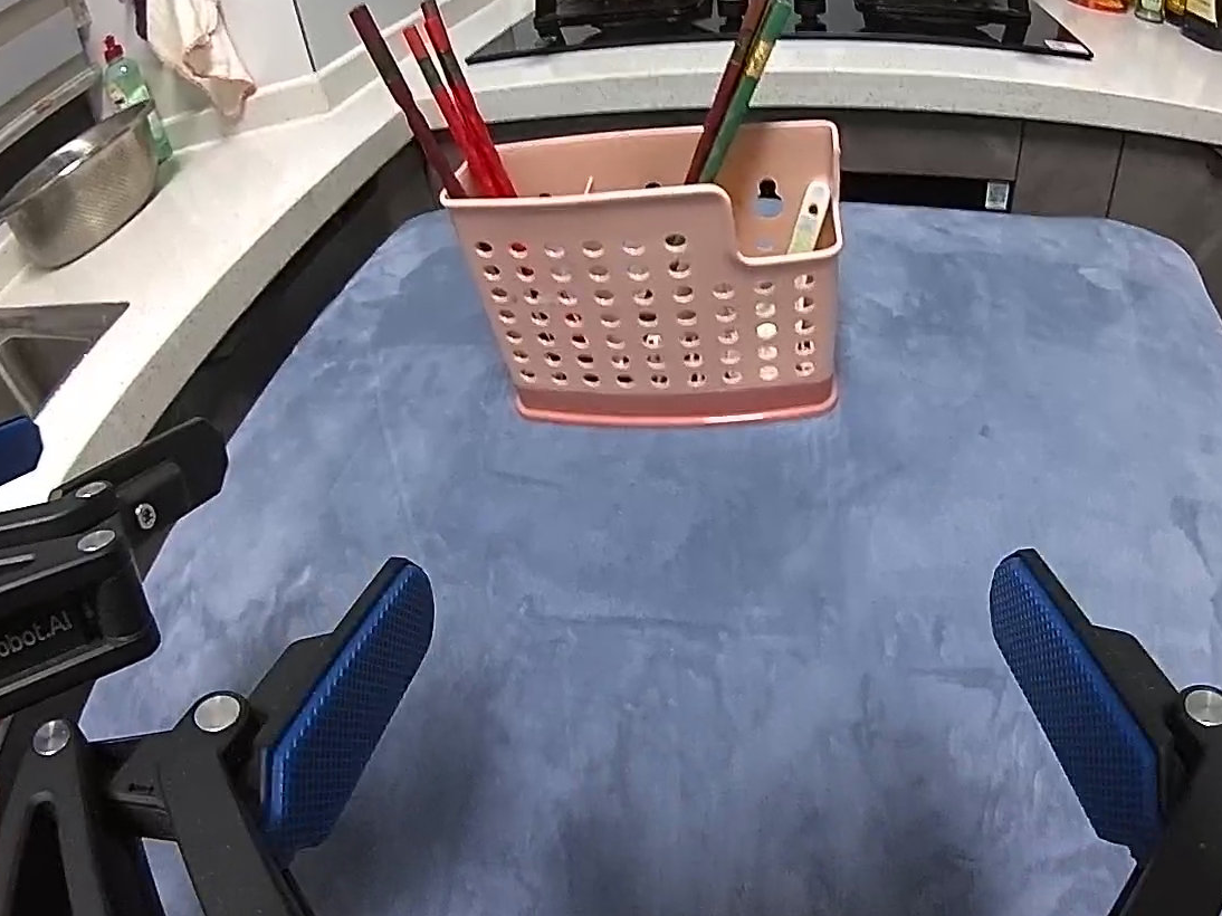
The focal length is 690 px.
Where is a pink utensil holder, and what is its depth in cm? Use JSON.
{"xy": [631, 299], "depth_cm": 32.4}
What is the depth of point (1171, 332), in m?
0.398
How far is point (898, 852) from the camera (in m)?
0.211
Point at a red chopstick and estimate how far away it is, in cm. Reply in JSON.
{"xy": [359, 17], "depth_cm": 24.8}
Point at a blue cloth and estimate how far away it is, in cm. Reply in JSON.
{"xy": [712, 783], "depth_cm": 24.1}
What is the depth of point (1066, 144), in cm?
64.1
